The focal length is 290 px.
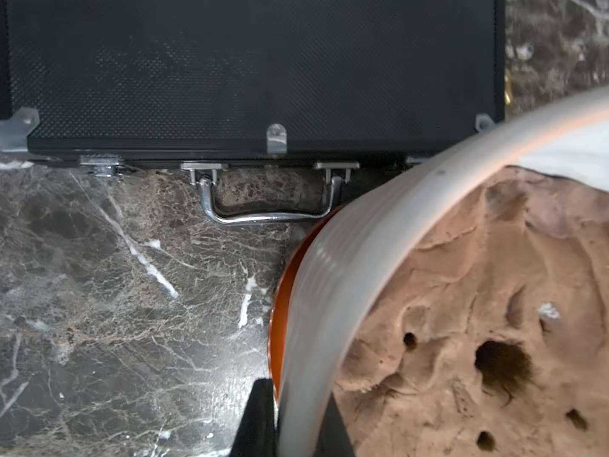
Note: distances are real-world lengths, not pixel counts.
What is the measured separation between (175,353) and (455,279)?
7.96 inches

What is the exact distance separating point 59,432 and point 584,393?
313 millimetres

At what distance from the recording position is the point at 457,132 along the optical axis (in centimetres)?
18.7

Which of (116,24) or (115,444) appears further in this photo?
(115,444)

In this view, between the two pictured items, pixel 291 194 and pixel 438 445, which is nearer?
pixel 438 445

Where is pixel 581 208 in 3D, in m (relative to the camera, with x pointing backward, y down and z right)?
(-0.110, -0.007, 0.102)

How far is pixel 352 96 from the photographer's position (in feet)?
0.575

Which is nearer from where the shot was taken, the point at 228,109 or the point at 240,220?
the point at 228,109

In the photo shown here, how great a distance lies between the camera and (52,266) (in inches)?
7.93

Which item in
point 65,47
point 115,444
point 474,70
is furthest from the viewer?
point 115,444

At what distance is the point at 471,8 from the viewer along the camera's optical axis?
186 mm

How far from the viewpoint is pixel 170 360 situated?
21.7 centimetres

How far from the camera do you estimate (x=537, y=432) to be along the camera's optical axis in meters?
0.112

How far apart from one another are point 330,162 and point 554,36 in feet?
0.797

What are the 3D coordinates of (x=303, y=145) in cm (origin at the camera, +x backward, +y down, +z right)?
(-17.1, -4.6, -0.1)

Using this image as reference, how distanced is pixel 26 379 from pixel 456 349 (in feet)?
0.928

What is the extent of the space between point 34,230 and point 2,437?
14.4cm

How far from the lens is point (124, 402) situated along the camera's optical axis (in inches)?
8.36

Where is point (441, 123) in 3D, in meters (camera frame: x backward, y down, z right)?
(-0.185, -0.062, 0.086)

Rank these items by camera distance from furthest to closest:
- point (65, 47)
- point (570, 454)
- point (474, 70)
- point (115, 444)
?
point (115, 444) > point (474, 70) > point (65, 47) > point (570, 454)

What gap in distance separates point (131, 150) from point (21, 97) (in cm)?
5.9

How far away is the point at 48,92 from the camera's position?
0.146 m

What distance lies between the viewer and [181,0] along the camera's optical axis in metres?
0.156
